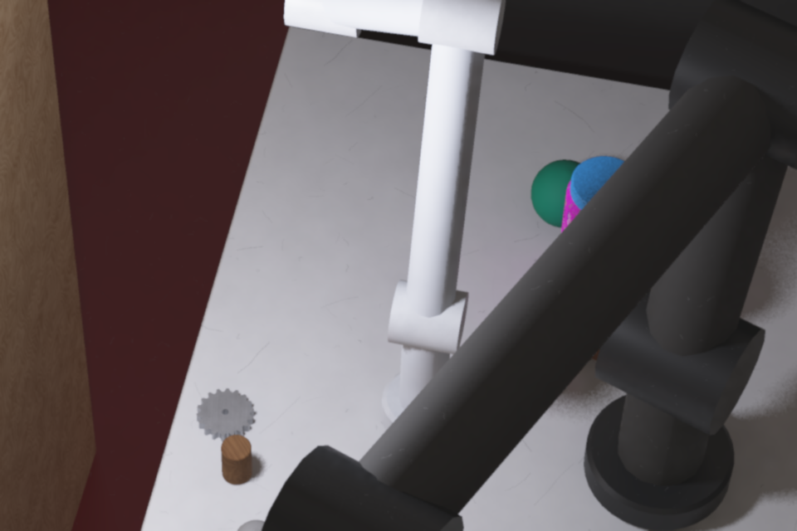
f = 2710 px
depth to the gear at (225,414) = 2.5 m
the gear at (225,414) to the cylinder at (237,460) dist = 0.1 m
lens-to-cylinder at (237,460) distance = 2.4 m
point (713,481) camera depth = 2.4 m
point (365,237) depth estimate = 2.6 m
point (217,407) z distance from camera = 2.5 m
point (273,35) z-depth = 4.0 m
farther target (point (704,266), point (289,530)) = point (704,266)
